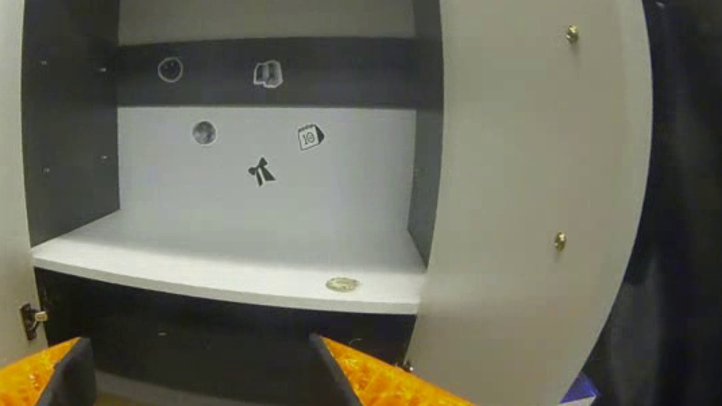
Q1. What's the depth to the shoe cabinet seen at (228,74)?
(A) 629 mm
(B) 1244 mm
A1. A

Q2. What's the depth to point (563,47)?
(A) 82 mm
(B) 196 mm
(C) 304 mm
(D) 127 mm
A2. B

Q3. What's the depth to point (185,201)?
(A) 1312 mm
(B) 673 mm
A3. B

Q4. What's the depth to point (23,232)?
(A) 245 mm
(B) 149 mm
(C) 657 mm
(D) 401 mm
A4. D

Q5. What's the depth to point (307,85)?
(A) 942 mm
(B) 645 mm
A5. B

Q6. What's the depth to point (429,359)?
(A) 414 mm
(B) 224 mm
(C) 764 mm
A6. A

